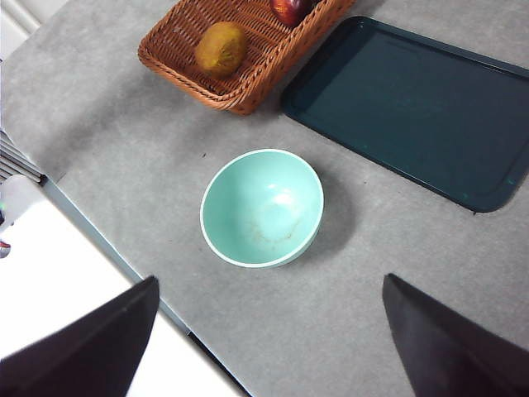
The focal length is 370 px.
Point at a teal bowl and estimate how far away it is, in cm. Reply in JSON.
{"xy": [263, 208], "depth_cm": 39.9}
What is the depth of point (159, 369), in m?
0.364
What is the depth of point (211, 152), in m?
0.456
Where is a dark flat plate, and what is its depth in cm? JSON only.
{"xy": [413, 102], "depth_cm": 40.2}
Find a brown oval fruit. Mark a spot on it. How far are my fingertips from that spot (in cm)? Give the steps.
Where the fingertips would meet: pixel (274, 287), depth: about 12.3 cm
Brown oval fruit: pixel (221, 49), depth: about 44.8 cm
Ahead = object depth - fingertip depth = 44.8 - 12.3 = 32.5 cm
Right of the fingertips: about -6.1 cm
Down from the fingertips: about -20.7 cm
Distance = sqrt(ahead^2 + right^2 + down^2) = sqrt(32.5^2 + (-6.1)^2 + (-20.7)^2) = 39.0 cm
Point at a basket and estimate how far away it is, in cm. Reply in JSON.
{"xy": [240, 50], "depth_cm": 46.0}
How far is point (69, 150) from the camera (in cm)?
52.5
